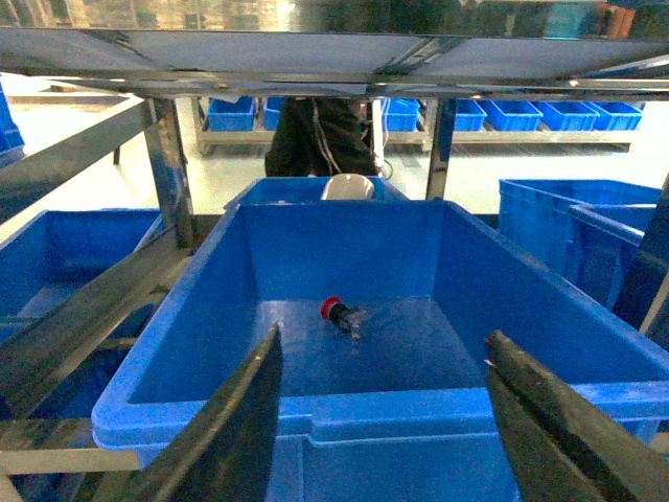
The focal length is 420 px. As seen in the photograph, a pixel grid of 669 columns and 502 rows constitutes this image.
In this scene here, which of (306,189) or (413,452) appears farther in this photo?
(306,189)

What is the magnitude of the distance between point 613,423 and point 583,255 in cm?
69.5

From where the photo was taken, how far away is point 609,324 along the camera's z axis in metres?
0.309

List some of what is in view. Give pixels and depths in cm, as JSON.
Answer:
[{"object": "red button", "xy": [337, 312], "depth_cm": 62.6}]

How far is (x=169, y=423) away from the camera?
211mm

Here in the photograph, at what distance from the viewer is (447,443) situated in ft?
0.764

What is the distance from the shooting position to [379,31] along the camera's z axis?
0.241 metres

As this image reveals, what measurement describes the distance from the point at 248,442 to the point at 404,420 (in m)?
0.158

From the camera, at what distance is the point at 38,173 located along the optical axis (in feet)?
1.887

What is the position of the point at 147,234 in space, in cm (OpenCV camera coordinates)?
(-47.8, -5.9, 103.1)

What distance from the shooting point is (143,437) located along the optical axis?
0.210m

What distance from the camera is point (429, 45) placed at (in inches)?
12.87

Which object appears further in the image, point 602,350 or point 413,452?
point 602,350

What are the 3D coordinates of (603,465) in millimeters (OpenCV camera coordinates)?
(40, 32, 64)

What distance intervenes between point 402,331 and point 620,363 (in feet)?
1.160

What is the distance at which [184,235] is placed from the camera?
42.85 inches

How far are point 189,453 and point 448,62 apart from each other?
0.446 metres

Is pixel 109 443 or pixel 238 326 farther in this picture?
pixel 238 326
